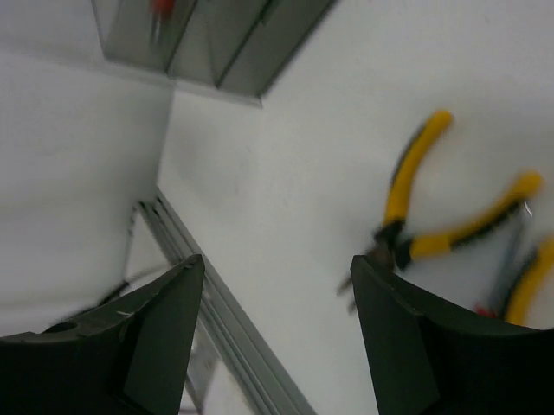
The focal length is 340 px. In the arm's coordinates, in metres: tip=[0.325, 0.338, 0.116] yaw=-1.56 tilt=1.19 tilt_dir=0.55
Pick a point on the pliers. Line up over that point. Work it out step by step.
Pliers: pixel (402, 245)
Spot straight below the gripper: (416, 253)
Error right in the image ≈ -0.010 m
Error up in the image ≈ 0.004 m
Image right, in the arm's axes = (cos(yaw), sin(yaw)) = (cos(-1.56), sin(-1.56)) = (0.011, -1.000)
Image up, in the arm's axes = (-sin(yaw), cos(yaw)) = (1.000, 0.011)
Move = error right × image right + error up × image up = -0.010 × (0.011, -1.000) + 0.004 × (1.000, 0.011) = (0.004, 0.010) m
Target = tip + move = (0.325, 0.338) + (0.004, 0.010) = (0.329, 0.348) m
Distance to move = √(0.004² + 0.010²) = 0.011 m
Lined up before the move (within 0.02 m)? 0.011 < 0.02, so yes
